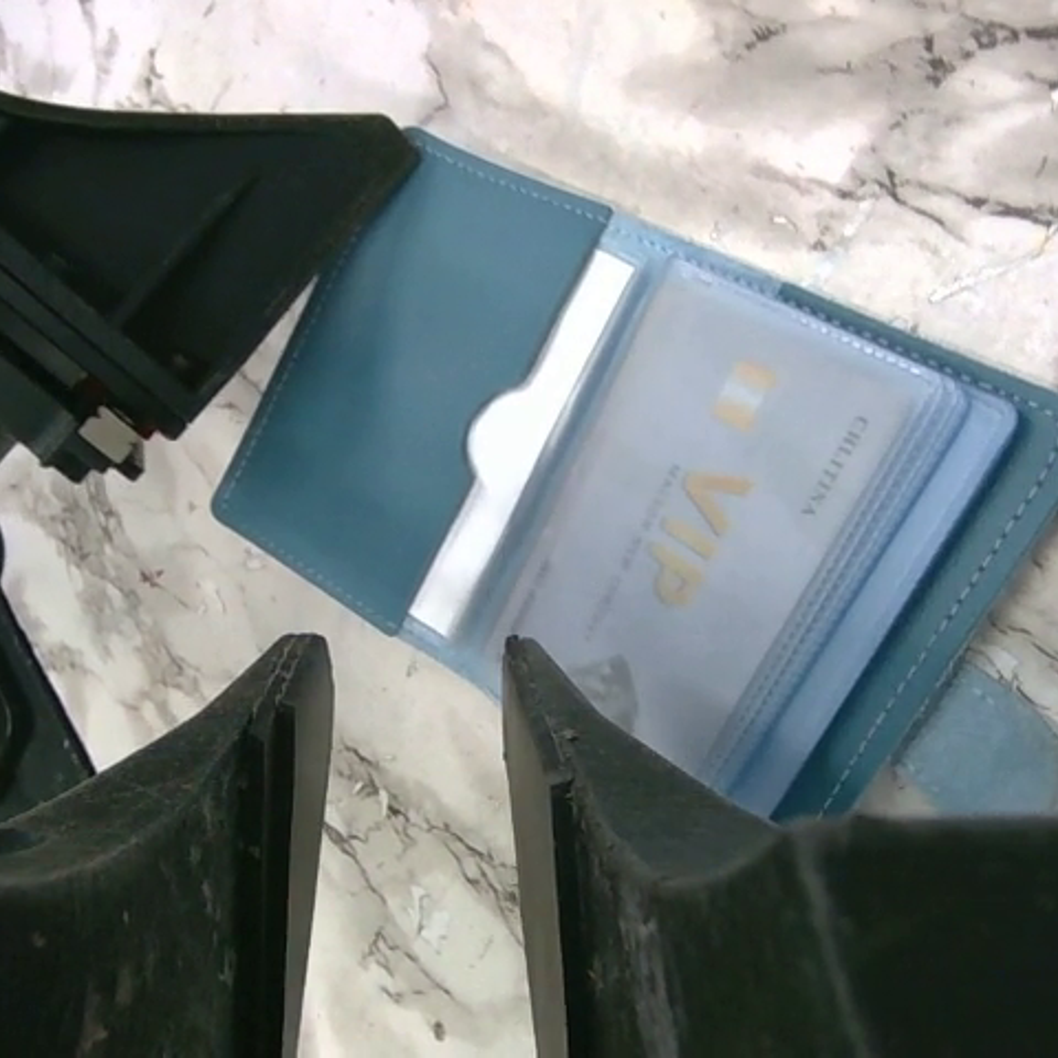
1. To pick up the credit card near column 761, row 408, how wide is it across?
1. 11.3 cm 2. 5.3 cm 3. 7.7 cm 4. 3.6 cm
2. 5.3 cm
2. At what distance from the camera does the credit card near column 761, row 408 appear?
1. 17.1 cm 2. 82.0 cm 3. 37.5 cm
1. 17.1 cm
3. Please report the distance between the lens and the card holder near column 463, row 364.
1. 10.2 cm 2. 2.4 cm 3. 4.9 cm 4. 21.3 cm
4. 21.3 cm
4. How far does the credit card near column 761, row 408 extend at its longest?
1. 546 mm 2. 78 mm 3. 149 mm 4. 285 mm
2. 78 mm
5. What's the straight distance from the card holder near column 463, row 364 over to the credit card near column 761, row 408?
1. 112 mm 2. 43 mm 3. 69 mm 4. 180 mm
3. 69 mm
